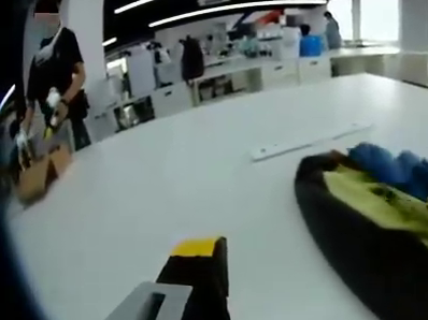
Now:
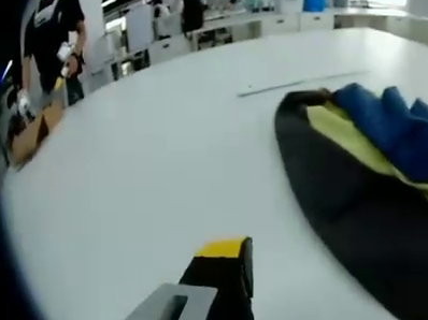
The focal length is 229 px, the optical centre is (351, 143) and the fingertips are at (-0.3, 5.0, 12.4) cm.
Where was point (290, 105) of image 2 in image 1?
[307, 172]
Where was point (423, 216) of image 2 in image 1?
out of view
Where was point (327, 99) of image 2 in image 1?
[339, 162]
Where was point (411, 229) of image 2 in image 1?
[425, 280]
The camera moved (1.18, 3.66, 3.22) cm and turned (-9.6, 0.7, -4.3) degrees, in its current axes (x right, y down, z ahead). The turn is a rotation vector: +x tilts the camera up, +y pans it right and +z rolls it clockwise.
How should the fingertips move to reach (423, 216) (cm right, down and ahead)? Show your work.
In image 1: out of view, so can't triangulate
Depth by eye ≈ 17.6 cm
Right of the camera ≈ 5.9 cm
Down from the camera ≈ 6.0 cm
Offset = (right, down, depth) - fingertips = (5.9, 6.0, 17.6) - (-0.3, 5.0, 12.4) = (6.2, 1.0, 5.2) cm
Is that point where the fingertips would close? no
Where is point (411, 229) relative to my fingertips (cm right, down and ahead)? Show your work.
In image 1: (425, 280)
Lens distortion: too large to triangulate
Depth by eye ≈ 16.5 cm
Right of the camera ≈ 4.6 cm
Down from the camera ≈ 6.7 cm
Offset = (right, down, depth) - fingertips = (4.6, 6.7, 16.5) - (-0.3, 5.0, 12.4) = (4.9, 1.7, 4.1) cm
Is that point where the fingertips would close? no
